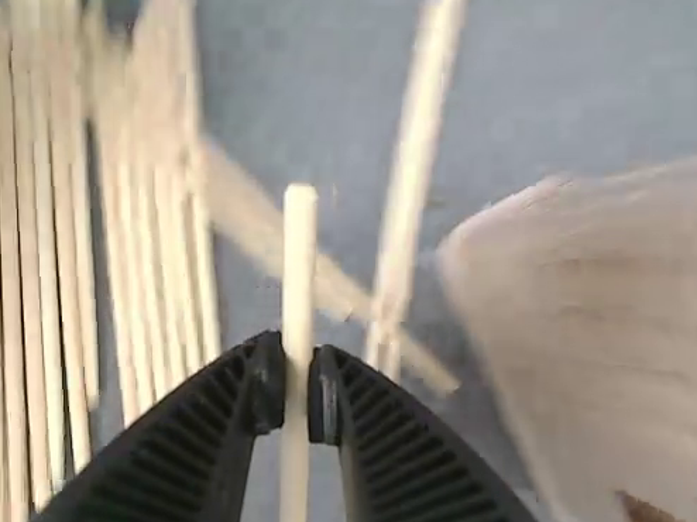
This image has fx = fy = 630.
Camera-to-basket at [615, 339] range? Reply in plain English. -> It's roughly 17.4 cm from the lens.
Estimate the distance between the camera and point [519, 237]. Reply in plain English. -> Roughly 21.9 cm from the viewpoint.
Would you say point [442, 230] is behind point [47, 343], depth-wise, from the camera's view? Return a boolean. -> true
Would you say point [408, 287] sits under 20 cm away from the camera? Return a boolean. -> false
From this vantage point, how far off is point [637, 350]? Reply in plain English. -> Looks like 16.8 cm.
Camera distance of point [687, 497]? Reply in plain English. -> Somewhere near 17.6 cm.
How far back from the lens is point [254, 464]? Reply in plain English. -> The camera is 24.7 cm from point [254, 464].
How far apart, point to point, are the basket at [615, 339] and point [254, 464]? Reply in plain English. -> approx 14.3 cm
